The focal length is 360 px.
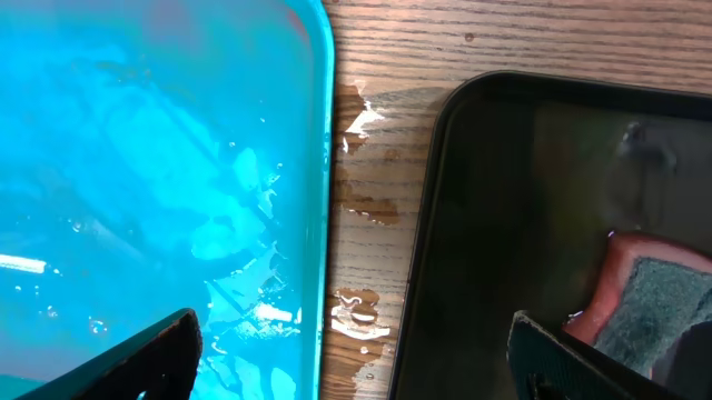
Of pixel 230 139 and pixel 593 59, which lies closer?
pixel 593 59

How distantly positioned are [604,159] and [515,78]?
64 millimetres

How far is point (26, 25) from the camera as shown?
0.651ft

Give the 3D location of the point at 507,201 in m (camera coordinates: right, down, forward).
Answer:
(0.079, 0.002, 0.184)

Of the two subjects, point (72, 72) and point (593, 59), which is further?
point (72, 72)

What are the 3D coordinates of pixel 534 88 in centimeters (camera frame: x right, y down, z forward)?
(8.3, -5.0, 16.4)

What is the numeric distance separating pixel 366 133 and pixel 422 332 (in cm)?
12.0

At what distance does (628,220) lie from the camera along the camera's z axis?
0.584ft

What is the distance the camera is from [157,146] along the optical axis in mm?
206

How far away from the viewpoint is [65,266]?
0.240m

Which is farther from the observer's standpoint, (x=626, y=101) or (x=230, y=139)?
(x=230, y=139)

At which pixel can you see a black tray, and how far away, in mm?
[501,223], 188 mm

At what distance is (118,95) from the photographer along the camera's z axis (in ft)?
0.661

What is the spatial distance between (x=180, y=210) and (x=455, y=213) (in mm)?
159

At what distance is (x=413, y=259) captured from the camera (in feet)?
0.662

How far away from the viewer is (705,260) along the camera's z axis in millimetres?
157

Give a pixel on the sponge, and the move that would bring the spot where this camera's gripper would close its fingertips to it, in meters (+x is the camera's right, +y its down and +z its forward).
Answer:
(651, 300), offset (0.136, 0.012, 0.067)

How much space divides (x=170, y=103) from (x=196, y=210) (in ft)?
0.203

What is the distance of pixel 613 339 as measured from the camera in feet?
0.573

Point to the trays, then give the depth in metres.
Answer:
(278, 306), 0.224 metres
